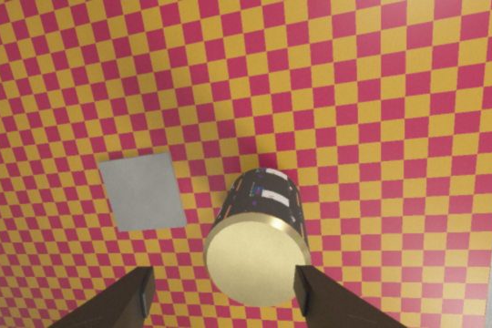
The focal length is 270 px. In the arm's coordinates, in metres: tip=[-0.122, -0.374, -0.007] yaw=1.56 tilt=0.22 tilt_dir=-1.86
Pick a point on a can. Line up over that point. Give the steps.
Can: at (258, 240)
Going straight down, the gripper lands at: (236, 237)
Offset right in the image: about 0.015 m
Offset up in the image: about -0.001 m
Image right, in the arm's axes = (cos(yaw), sin(yaw)) = (cos(1.56), sin(1.56)) = (0.011, 1.000)
Image up, in the arm's axes = (-sin(yaw), cos(yaw)) = (-1.000, 0.011)
Move = offset right * image right + offset up * image up = 0.015 * (0.011, 1.000) + (-0.001) * (-1.000, 0.011) = (0.001, 0.015) m
Target = tip + move = (-0.122, -0.374) + (0.001, 0.015) = (-0.121, -0.359) m
Distance to move = sqrt(0.001^2 + 0.015^2) = 0.015 m
Lined up to begin with (within 0.02 m)? 0.015 < 0.02, so yes
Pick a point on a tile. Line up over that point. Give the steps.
Tile: at (143, 192)
Going straight down, the gripper lands at: (236, 237)
Offset right in the image: about -0.123 m
Offset up in the image: about -0.020 m, ignoring height (the point only appears above the landing spot because of the viewpoint)
Image right, in the arm's axes = (cos(yaw), sin(yaw)) = (cos(1.56), sin(1.56)) = (0.011, 1.000)
Image up, in the arm's axes = (-sin(yaw), cos(yaw)) = (-1.000, 0.011)
Move = offset right * image right + offset up * image up = -0.123 * (0.011, 1.000) + (-0.020) * (-1.000, 0.011) = (0.019, -0.123) m
Target = tip + move = (-0.122, -0.374) + (0.019, -0.123) = (-0.103, -0.497) m
Distance to move = sqrt(0.019^2 + (-0.123)^2) = 0.124 m
Lined up to begin with (within 0.02 m)? 0.124 >= 0.02, so no
